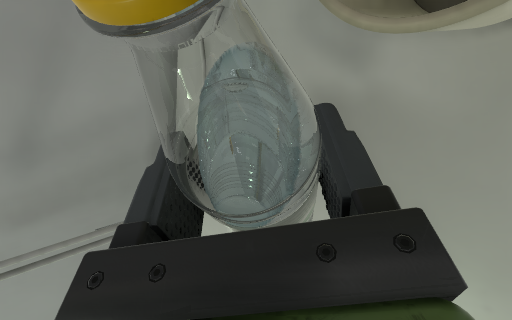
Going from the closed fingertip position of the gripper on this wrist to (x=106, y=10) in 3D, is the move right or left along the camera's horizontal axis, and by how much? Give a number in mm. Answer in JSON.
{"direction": "left", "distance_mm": 19}

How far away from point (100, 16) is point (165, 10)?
0.033 ft

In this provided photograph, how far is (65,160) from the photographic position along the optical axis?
325 millimetres

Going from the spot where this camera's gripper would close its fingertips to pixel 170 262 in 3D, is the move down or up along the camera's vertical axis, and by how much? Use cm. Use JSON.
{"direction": "down", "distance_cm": 3.4}

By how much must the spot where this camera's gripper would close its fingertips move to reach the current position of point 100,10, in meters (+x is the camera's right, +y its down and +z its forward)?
(-0.021, -0.014, -0.096)

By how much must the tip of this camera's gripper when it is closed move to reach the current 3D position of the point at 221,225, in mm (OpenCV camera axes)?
(-47, 100, 224)

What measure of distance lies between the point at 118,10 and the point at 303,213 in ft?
0.342

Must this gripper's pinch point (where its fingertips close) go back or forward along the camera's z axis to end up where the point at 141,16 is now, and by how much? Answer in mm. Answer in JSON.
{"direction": "back", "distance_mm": 96}

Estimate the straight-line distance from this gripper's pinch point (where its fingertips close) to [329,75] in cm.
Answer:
9.9

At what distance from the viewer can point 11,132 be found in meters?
0.267

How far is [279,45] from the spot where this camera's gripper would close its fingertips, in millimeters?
122

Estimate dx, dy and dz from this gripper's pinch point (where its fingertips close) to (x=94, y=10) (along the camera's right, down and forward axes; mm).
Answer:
(-22, -14, -95)

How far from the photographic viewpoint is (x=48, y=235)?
374mm

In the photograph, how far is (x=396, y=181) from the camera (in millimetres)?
178

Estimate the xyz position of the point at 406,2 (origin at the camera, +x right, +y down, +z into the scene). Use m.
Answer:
(0.074, -0.077, 0.123)

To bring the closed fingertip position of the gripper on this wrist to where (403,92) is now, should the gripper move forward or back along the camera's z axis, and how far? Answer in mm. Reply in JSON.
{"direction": "forward", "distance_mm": 26}

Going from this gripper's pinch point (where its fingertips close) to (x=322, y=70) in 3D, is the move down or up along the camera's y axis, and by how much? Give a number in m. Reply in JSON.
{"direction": "up", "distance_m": 0.061}

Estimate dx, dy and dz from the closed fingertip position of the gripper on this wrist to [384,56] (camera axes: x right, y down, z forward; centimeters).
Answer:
(8.3, -5.8, 2.7)

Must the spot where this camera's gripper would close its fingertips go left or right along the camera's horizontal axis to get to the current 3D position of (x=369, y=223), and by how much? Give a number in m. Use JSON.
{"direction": "right", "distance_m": 0.030}
